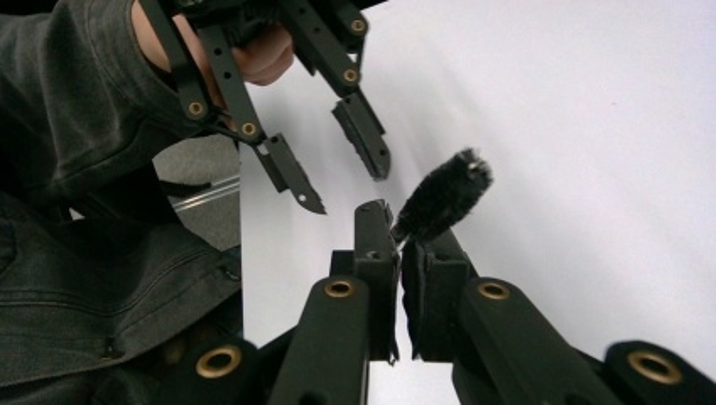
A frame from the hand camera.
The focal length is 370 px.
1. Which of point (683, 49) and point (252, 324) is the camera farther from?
point (683, 49)
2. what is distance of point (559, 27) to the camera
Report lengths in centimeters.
33.6
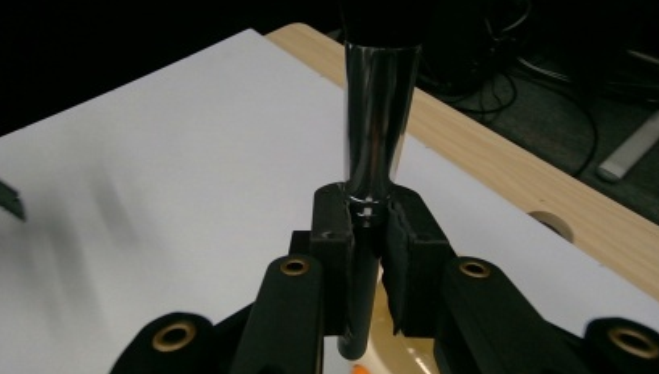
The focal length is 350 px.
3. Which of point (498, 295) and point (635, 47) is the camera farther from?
point (635, 47)
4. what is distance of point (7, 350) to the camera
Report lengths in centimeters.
30.6
